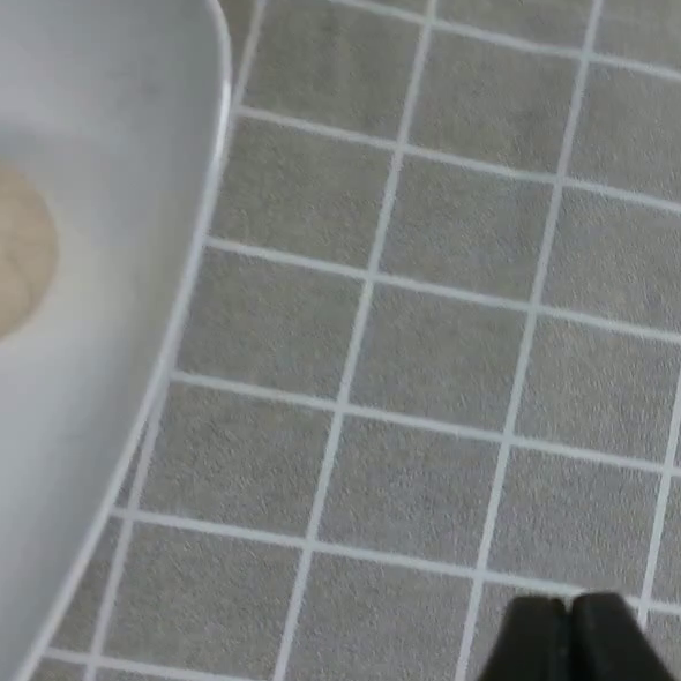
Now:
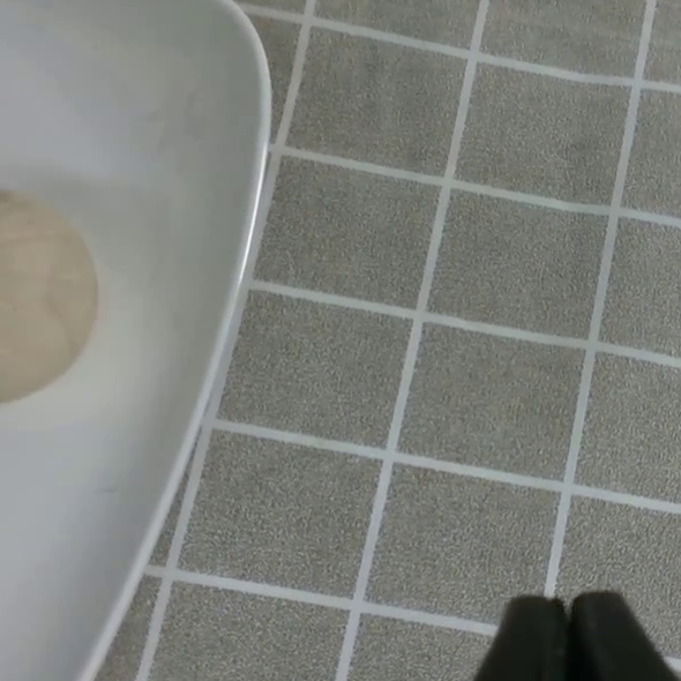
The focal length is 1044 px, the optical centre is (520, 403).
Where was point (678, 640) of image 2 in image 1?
[604, 575]
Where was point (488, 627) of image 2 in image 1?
[433, 566]
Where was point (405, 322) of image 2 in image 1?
[357, 282]
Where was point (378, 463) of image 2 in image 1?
[329, 414]
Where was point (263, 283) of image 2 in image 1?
[219, 240]
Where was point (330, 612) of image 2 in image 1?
[284, 550]
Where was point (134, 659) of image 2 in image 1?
[100, 593]
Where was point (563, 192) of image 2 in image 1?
[510, 158]
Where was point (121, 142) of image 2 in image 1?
[81, 97]
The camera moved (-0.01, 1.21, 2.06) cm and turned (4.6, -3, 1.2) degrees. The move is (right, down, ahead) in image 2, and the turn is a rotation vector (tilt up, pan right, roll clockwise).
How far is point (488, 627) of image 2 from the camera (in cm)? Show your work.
In image 1: (433, 566)
Lens distortion: small
With the camera's turn undone = (433, 566) rotated by (-4.6, 3, -1.2) degrees = (491, 654)
Parallax in y = 654 − 627 = 27 px
Pixels from centre = 654 − 403 = 251 px
Depth = (focal length × move down − pixels from centre × move ahead) ÷ parallax = (1044 × 1.21 − 251 × 2.06) ÷ 27 = (1263.24 − 517.06) ÷ 27 = 746.18 ÷ 27 = 27.6 cm
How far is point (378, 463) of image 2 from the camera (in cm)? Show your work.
In image 1: (329, 414)
Lens distortion: small
With the camera's turn undone = (329, 414) rotated by (-4.6, 3, -1.2) degrees = (385, 501)
Parallax in y = 501 − 463 = 38 px
Pixels from centre = 501 − 403 = 98 px
Depth = (focal length × move down − pixels from centre × move ahead) ÷ parallax = (1044 × 1.21 − 98 × 2.06) ÷ 38 = (1263.24 − 201.88) ÷ 38 = 1061.36 ÷ 38 = 27.9 cm
